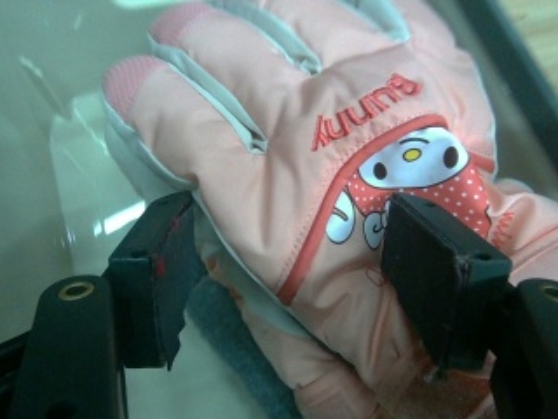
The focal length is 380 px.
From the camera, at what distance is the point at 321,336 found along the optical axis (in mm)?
94

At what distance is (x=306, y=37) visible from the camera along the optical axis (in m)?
0.11

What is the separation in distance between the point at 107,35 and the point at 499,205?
16.5cm

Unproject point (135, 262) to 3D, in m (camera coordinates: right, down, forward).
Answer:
(-0.026, 0.010, 0.067)

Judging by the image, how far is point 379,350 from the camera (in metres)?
0.09

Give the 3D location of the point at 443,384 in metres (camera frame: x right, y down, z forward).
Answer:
(0.034, 0.037, 0.081)

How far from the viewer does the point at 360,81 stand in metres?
0.10

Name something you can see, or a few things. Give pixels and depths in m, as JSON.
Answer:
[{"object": "pink glove", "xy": [340, 149], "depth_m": 0.095}]

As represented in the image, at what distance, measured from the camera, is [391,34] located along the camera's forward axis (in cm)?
11.4

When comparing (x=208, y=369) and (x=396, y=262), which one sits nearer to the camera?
(x=396, y=262)

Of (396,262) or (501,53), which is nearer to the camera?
(396,262)

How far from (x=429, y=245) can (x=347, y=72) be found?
5.2 centimetres

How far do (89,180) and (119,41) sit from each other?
0.07 m

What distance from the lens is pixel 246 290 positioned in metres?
0.10

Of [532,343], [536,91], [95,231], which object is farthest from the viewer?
[95,231]

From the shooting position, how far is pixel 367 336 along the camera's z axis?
0.291 ft

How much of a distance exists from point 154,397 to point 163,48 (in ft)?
0.44

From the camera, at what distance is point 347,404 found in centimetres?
9.7
